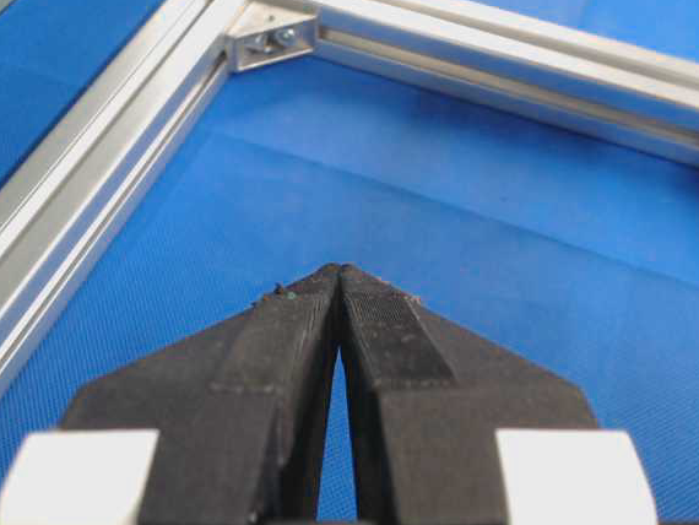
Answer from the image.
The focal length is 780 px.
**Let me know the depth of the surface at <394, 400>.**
0.075 m.

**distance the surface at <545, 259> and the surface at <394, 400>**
0.224 m.

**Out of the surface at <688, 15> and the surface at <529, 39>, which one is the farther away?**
The surface at <688, 15>.

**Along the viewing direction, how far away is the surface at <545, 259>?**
0.288 m.

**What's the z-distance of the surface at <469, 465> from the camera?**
0.067 m.

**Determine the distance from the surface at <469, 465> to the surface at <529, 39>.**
0.280 m.

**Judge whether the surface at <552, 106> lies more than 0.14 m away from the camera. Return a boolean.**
True

